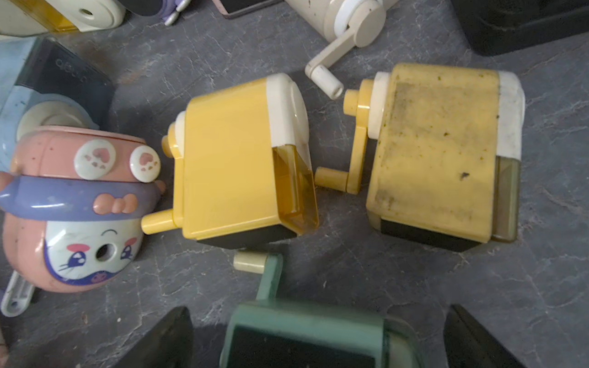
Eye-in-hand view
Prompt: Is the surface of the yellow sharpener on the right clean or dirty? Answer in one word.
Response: Dirty

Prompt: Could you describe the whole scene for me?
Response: Several hand-cranked pencil sharpeners are spread over a dark grey, stone-patterned surface. Two yellow ones sit in the middle, with a pink and purple cartoon-faced one to the left and a green one at the bottom. More items are partly visible along the top edge, and dark gripper fingers show at the bottom.

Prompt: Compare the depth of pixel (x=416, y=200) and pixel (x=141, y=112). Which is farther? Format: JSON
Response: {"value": "pixel (x=141, y=112)"}

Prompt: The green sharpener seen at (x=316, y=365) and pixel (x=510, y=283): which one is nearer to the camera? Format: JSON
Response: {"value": "green sharpener seen at (x=316, y=365)"}

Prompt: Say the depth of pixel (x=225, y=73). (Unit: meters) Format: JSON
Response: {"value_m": 0.237}

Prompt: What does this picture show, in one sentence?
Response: It shows a collection of crank-handled pencil sharpeners in various colours on a dark grey surface, seen from above by a gripper-mounted camera.

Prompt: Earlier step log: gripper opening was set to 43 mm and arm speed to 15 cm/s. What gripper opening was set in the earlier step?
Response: 43 mm

